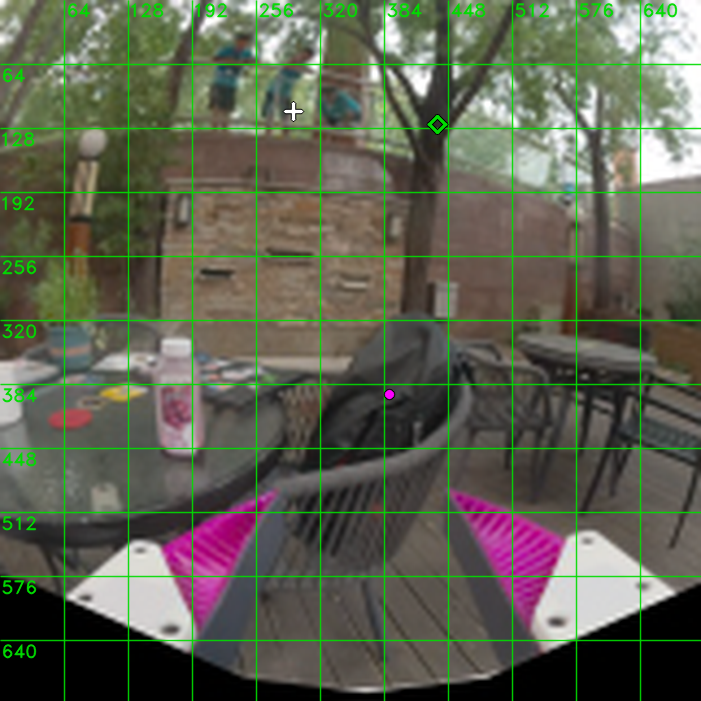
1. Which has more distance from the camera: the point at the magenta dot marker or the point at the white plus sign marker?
point at the white plus sign marker
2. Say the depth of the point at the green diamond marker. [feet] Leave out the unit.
11.4
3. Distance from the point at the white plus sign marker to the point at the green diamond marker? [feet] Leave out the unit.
5.0
